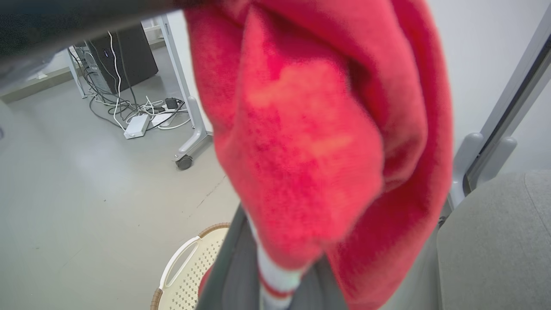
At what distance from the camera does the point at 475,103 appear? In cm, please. 50.6 cm
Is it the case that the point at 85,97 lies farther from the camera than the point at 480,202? yes
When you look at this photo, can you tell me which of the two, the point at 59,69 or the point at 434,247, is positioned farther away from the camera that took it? the point at 59,69
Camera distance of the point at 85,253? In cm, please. 61.1 cm
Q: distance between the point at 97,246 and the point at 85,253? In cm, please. 3.5 cm
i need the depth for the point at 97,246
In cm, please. 62.5 cm
